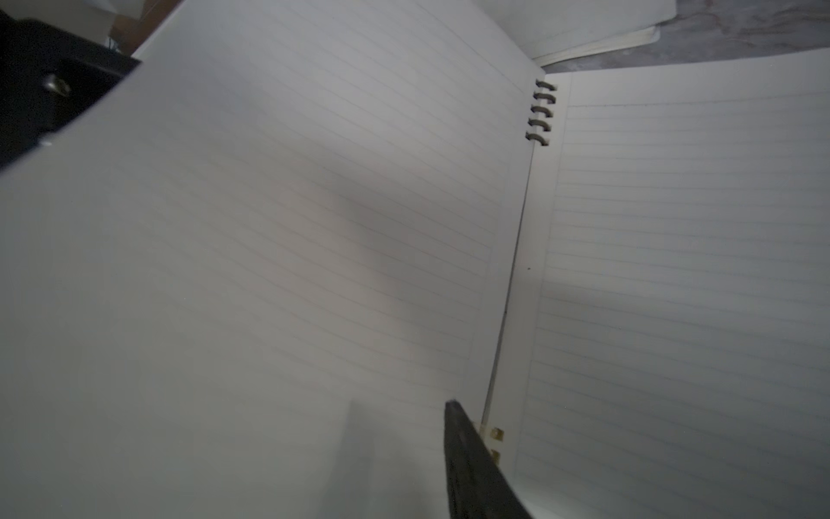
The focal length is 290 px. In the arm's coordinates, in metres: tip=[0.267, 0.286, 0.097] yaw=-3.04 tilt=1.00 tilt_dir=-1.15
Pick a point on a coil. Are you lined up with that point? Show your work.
Coil: at (544, 109)
Going straight down, the gripper lands at: (472, 416)
Offset right in the image ≈ 0.072 m
Offset up in the image ≈ 0.180 m
Image right, in the arm's axes = (cos(yaw), sin(yaw)) = (cos(-3.04), sin(-3.04)) = (-0.995, -0.101)
Image up, in the arm's axes = (-sin(yaw), cos(yaw)) = (0.101, -0.995)
Move = offset right × image right + offset up × image up = 0.072 × (-0.995, -0.101) + 0.180 × (0.101, -0.995) = (-0.053, -0.186) m
Target = tip + move = (0.267, 0.286) + (-0.053, -0.186) = (0.214, 0.100) m
Distance to move = √((-0.053)² + (-0.186)²) = 0.193 m
Lined up (within 0.02 m)? 0.193 ≥ 0.02, so no
